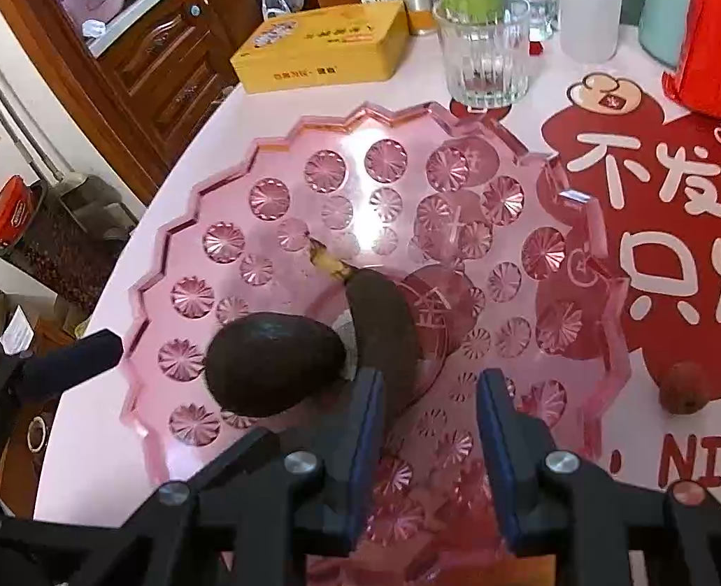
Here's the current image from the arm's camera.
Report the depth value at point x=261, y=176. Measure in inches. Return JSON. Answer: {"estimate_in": 11.2}
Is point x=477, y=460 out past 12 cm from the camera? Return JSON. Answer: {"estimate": true}
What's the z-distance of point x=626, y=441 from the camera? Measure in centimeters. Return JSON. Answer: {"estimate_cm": 19.4}
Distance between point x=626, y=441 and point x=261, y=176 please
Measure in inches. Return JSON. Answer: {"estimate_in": 11.2}
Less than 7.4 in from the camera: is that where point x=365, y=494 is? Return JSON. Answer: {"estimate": true}
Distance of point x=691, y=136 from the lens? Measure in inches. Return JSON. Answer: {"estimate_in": 10.6}
